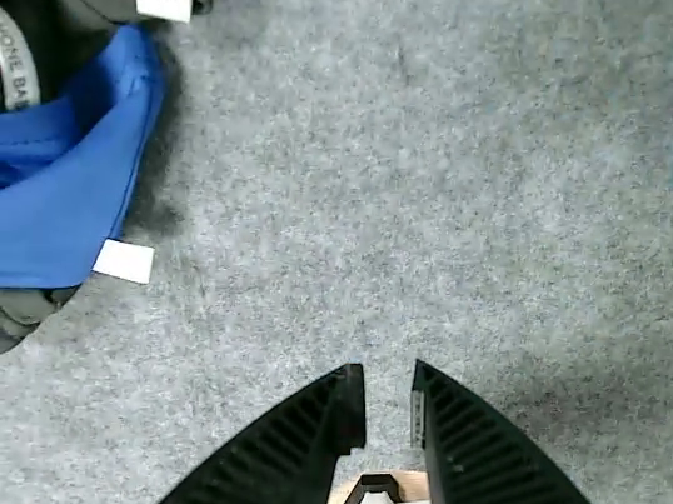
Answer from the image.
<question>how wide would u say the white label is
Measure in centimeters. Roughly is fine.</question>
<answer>2 centimeters.</answer>
